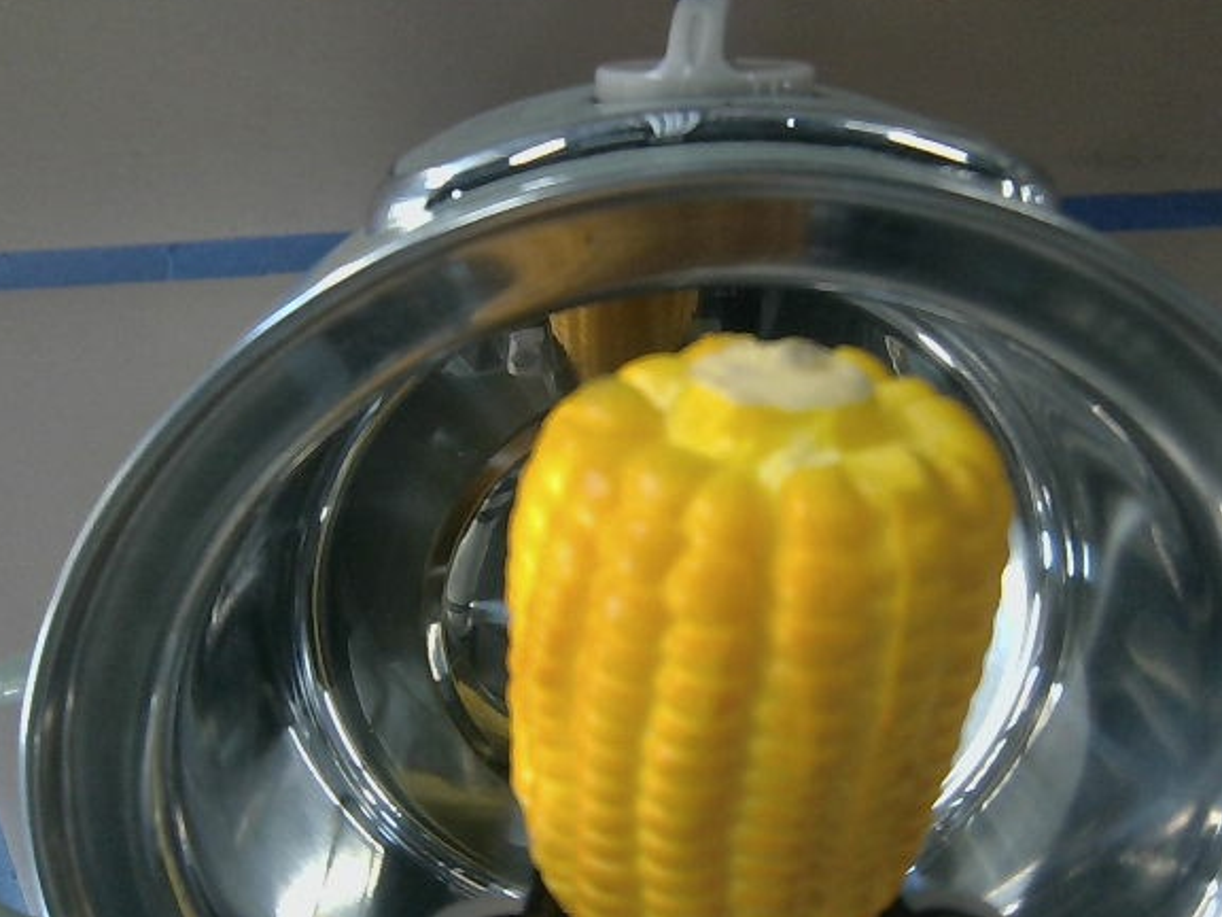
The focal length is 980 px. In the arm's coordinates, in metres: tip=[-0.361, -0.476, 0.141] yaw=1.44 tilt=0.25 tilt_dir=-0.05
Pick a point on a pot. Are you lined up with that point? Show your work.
Pot: at (325, 527)
Where the gripper would land: (648, 521)
Error right in the image ≈ -0.079 m
Error up in the image ≈ 0.024 m
Image right, in the arm's axes = (cos(yaw), sin(yaw)) = (cos(1.44), sin(1.44)) = (0.130, 0.991)
Image up, in the arm's axes = (-sin(yaw), cos(yaw)) = (-0.991, 0.130)
Move = error right × image right + error up × image up = -0.079 × (0.130, 0.991) + 0.024 × (-0.991, 0.130) = (-0.034, -0.075) m
Target = tip + move = (-0.361, -0.476) + (-0.034, -0.075) = (-0.395, -0.551) m
Distance to move = √((-0.034)² + (-0.075)²) = 0.082 m
Lined up (within 0.02 m)? 0.082 ≥ 0.02, so no
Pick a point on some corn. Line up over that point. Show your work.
Corn: at (760, 538)
Where the gripper would land: (648, 521)
Error right in the image ≈ 0.002 m
Error up in the image ≈ 0.073 m
Image right, in the arm's axes = (cos(yaw), sin(yaw)) = (cos(1.44), sin(1.44)) = (0.130, 0.991)
Image up, in the arm's axes = (-sin(yaw), cos(yaw)) = (-0.991, 0.130)
Move = error right × image right + error up × image up = 0.002 × (0.130, 0.991) + 0.073 × (-0.991, 0.130) = (-0.072, 0.011) m
Target = tip + move = (-0.361, -0.476) + (-0.072, 0.011) = (-0.433, -0.465) m
Distance to move = √((-0.072)² + 0.011²) = 0.073 m
Already lined up (within 0.02 m)? 0.073 ≥ 0.02, so no
